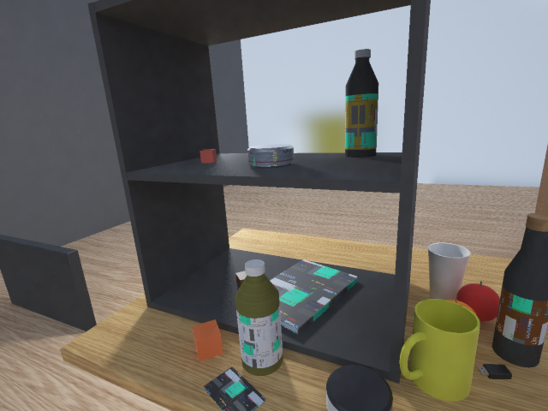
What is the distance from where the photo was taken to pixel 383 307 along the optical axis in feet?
1.945

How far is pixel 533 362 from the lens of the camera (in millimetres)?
453

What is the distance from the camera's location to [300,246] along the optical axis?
939 mm

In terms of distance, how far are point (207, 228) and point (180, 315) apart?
254mm

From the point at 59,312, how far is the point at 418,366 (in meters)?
1.923

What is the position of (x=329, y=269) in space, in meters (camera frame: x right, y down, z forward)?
(0.134, 0.154, 0.728)

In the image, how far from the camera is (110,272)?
2.276m

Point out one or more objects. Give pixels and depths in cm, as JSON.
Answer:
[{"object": "can", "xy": [271, 156], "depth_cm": 51.7}, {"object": "cube", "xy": [208, 156], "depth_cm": 64.5}, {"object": "bottle", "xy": [361, 108], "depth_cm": 57.0}]

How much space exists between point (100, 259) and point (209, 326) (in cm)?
242.4

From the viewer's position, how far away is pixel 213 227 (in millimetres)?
839

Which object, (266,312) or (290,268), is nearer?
(266,312)

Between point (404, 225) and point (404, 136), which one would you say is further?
point (404, 225)

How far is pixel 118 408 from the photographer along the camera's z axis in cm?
116.3

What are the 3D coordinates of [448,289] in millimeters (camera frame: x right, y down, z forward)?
(350, 170, 605)

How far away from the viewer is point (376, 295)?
63.3 centimetres

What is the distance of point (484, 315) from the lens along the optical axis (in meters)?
0.534

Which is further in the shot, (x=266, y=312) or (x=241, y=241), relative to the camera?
(x=241, y=241)

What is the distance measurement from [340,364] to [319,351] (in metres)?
0.036
